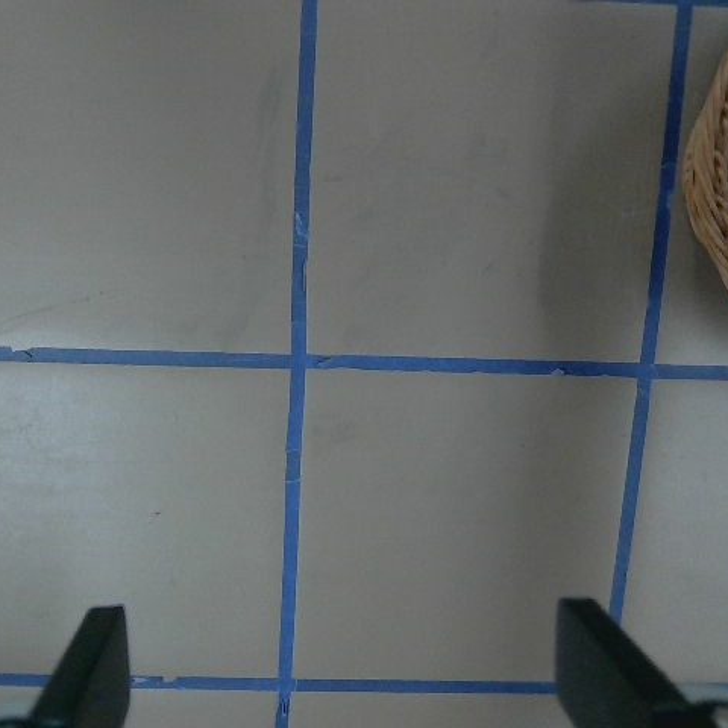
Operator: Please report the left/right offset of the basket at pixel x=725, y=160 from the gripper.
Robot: Right by 22.5 centimeters.
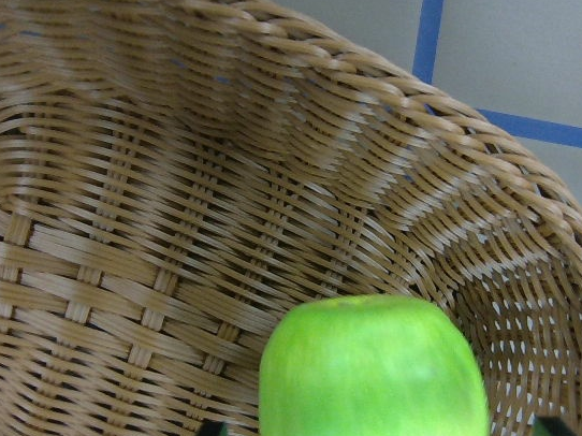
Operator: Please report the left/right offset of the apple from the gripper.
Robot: Left by 0.1 centimeters.
